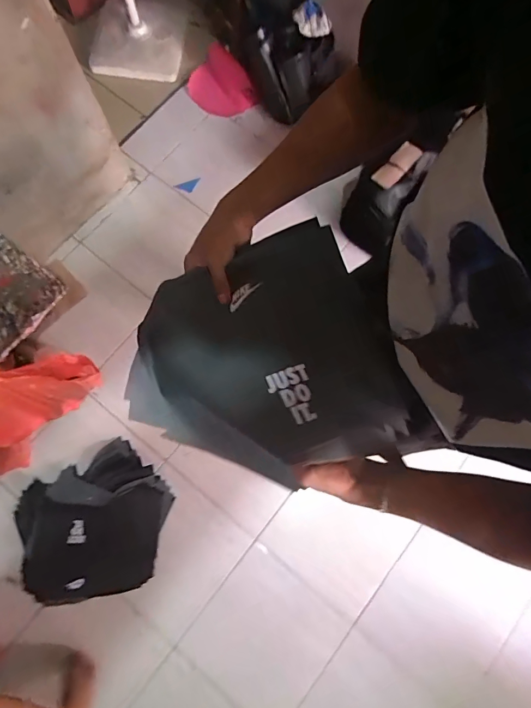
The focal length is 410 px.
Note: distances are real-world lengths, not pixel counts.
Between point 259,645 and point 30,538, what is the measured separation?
2.514ft

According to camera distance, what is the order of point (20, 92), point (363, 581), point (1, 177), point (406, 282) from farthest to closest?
point (363, 581) > point (1, 177) > point (20, 92) > point (406, 282)

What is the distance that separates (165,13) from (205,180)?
0.698 meters

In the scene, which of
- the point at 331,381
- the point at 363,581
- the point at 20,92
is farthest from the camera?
the point at 363,581

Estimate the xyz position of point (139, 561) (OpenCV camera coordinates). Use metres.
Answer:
(-0.391, 0.643, 1.262)

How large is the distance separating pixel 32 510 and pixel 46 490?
0.215 ft

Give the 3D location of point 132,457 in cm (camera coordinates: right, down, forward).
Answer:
(-44.1, 34.3, 134.2)

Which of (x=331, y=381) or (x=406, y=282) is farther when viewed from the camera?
(x=331, y=381)

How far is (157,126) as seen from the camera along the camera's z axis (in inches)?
59.94

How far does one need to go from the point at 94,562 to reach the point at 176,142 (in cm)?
146.1

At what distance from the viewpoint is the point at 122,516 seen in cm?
128.0

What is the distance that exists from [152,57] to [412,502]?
183.4 cm

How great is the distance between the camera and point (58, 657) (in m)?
1.146

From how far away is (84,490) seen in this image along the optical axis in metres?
1.287

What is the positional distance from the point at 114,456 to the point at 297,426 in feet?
3.535

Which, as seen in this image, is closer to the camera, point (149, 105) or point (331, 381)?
point (331, 381)

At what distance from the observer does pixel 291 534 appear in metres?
1.300

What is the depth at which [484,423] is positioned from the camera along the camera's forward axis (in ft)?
1.096

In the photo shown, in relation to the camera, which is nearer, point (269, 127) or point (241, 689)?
point (241, 689)

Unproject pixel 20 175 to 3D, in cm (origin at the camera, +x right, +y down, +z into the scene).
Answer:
(-72.0, -52.4, 119.6)

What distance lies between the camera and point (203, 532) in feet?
4.257

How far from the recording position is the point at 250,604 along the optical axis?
123.5 cm

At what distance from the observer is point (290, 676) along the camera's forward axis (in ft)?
3.880
